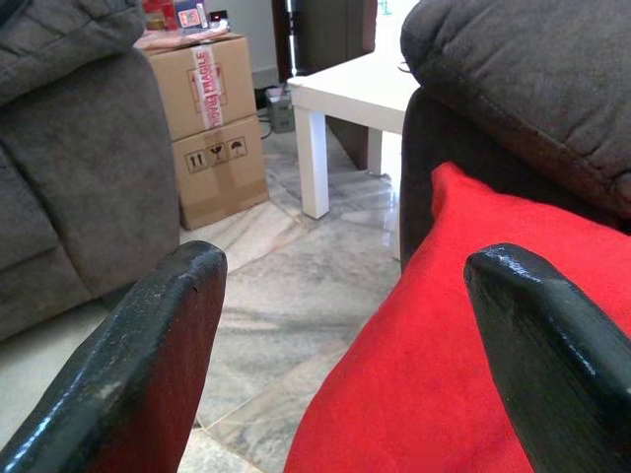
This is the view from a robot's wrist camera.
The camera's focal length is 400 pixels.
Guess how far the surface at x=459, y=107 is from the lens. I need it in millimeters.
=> 331 millimeters
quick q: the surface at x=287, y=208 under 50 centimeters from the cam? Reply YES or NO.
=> NO
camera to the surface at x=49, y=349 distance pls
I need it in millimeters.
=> 762 millimeters
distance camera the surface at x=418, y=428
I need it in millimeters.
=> 258 millimeters
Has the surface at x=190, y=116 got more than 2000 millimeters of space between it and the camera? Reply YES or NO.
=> NO
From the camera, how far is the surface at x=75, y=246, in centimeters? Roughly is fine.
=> 67 centimeters
